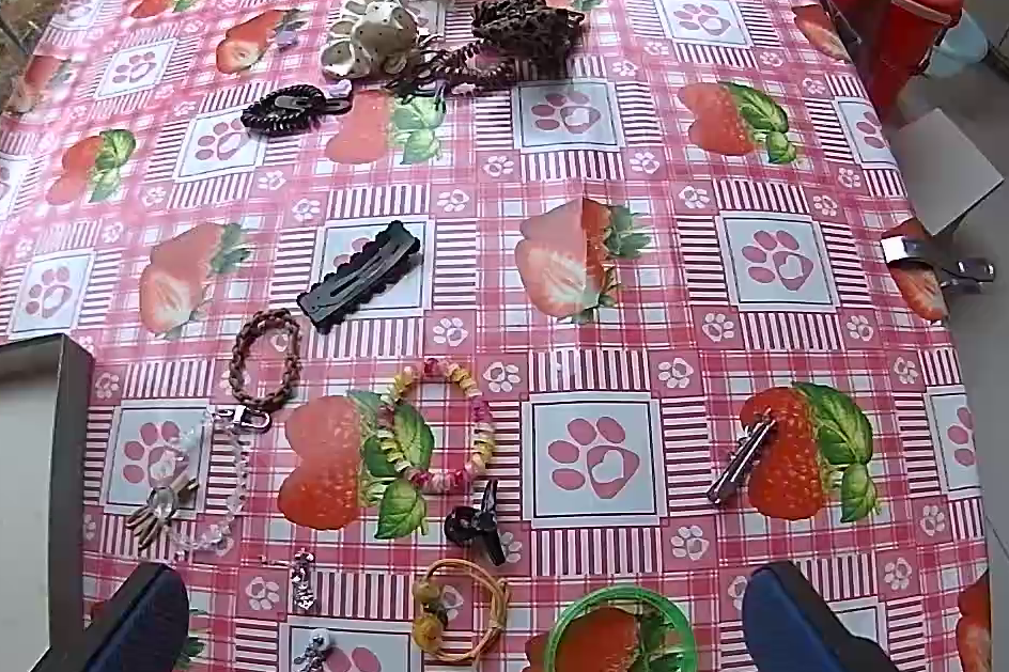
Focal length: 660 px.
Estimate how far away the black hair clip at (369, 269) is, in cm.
39.9
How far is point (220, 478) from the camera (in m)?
0.360
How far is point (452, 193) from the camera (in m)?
0.417
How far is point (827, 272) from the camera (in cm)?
37.3
